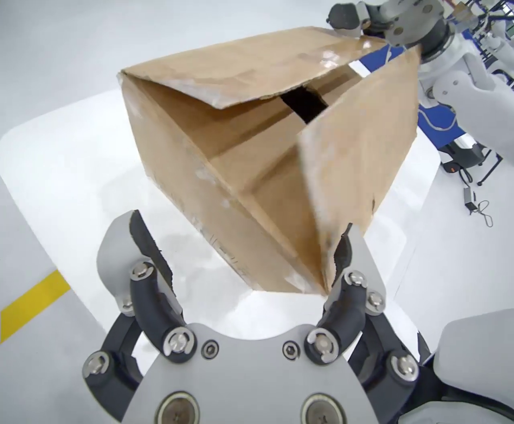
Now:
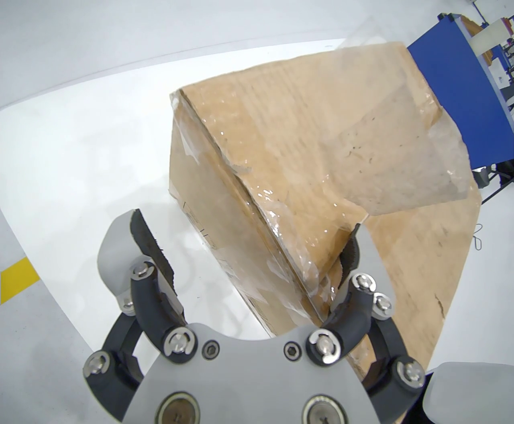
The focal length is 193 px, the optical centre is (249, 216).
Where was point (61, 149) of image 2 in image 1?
[57, 151]
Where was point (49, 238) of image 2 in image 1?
[48, 214]
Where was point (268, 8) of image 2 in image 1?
[238, 37]
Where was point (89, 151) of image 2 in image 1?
[78, 150]
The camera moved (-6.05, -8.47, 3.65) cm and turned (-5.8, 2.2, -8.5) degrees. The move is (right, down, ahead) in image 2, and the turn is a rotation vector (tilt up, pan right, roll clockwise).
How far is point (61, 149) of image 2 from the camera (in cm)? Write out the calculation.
In image 1: (57, 151)
Lens distortion: too large to triangulate
Depth by eye ≈ 19.4 cm
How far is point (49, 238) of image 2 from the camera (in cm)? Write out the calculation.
In image 1: (48, 214)
Lens distortion: too large to triangulate
Depth by eye ≈ 17.6 cm
